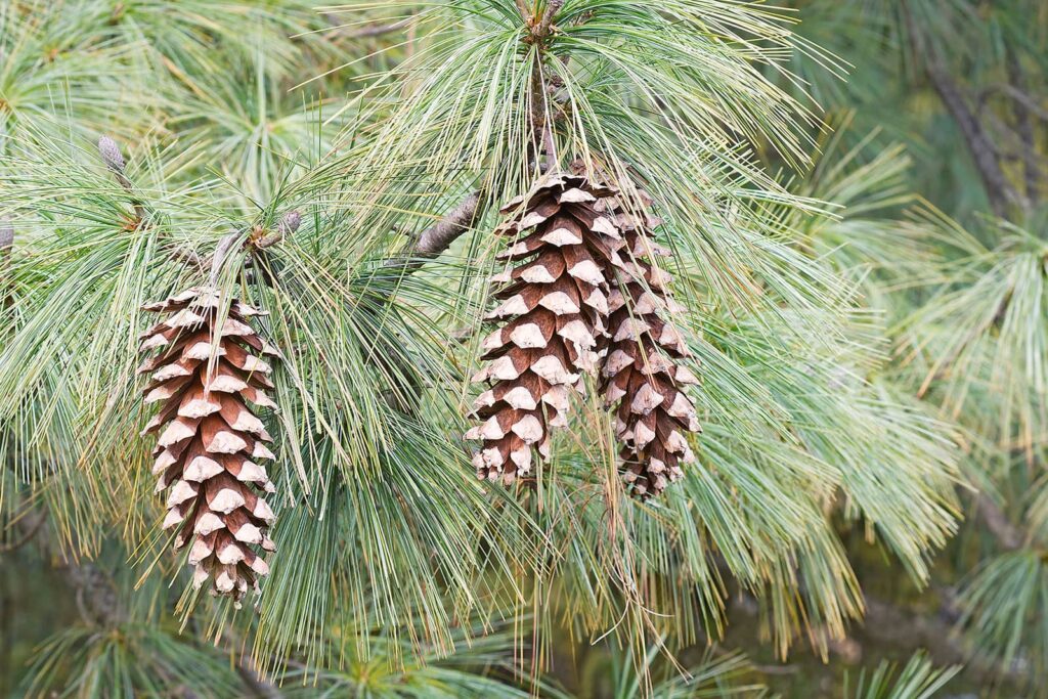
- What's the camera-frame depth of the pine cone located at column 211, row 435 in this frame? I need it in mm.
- About 701 mm from the camera.
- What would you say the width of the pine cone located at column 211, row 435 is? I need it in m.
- 0.057 m wide.
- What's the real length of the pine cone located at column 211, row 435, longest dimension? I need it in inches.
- Estimated 5.8 in.
